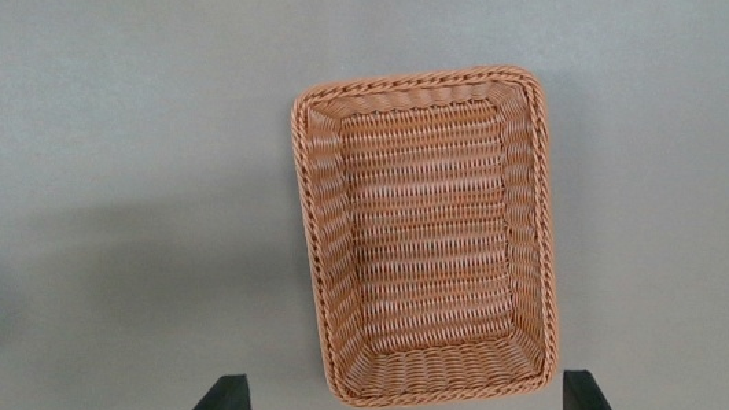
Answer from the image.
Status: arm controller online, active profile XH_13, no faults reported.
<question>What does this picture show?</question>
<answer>An empty brown woven basket sits on a plain grey surface, seen from above, with two dark gripper tips at the bottom edge.</answer>
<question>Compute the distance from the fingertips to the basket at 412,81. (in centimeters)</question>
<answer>Distance is 38.0 cm.</answer>
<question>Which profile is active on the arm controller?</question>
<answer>XH_13</answer>
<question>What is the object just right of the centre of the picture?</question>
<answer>It is an empty rectangular wicker basket.</answer>
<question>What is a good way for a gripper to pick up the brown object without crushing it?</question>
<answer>Gently grip its rim</answer>
